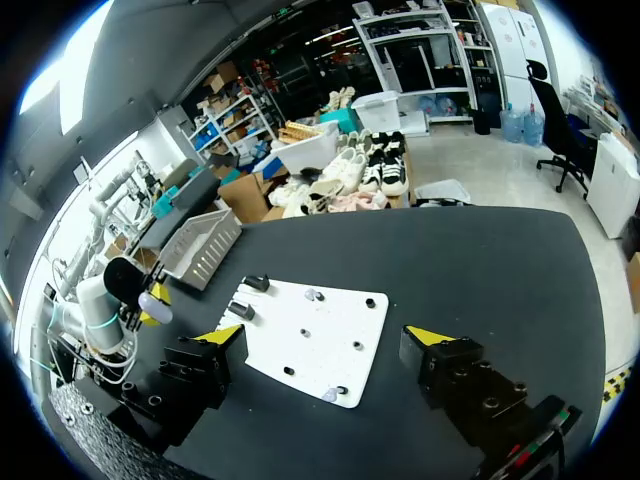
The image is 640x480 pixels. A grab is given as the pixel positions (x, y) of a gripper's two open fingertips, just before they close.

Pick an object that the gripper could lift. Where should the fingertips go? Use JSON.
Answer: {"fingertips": [[250, 298], [265, 272]]}

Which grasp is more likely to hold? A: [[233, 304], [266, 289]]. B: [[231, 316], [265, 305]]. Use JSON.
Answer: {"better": "B", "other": "slips"}

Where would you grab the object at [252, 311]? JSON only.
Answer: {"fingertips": [[238, 326], [253, 302]]}

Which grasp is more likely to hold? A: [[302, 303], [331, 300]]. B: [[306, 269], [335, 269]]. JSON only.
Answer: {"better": "A", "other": "misses"}

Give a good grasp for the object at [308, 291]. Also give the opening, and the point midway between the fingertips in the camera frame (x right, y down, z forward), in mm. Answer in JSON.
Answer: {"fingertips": [[304, 303], [329, 298]], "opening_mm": 41, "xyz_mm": [-11, 74, 306]}

